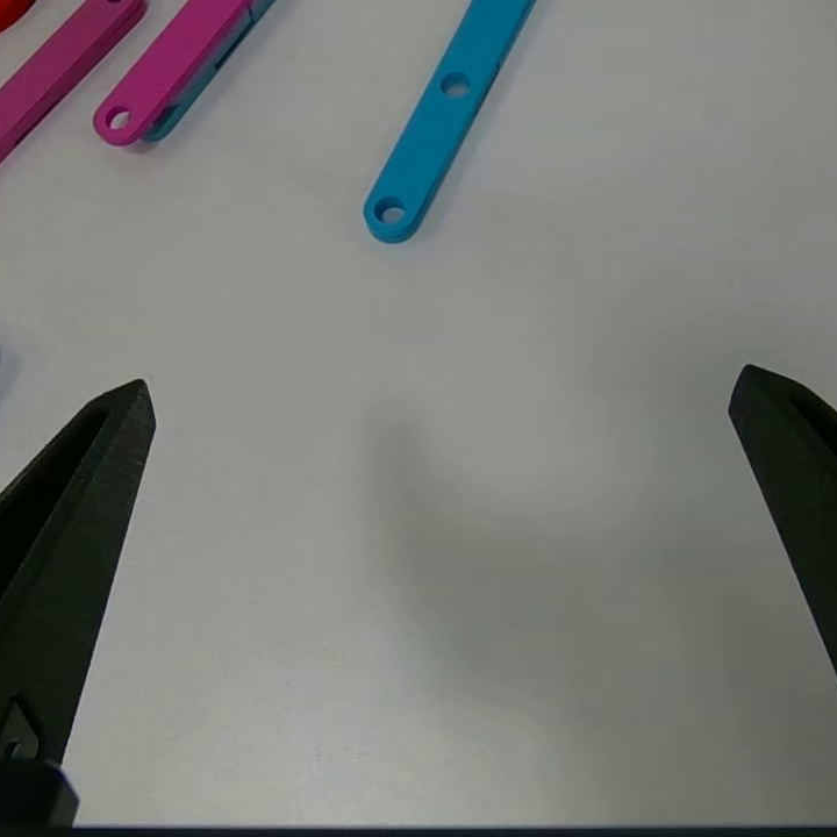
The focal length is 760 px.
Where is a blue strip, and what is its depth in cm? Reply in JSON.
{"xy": [449, 106], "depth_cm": 24.9}
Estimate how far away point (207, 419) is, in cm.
24.0
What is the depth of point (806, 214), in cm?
22.7
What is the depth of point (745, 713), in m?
0.193
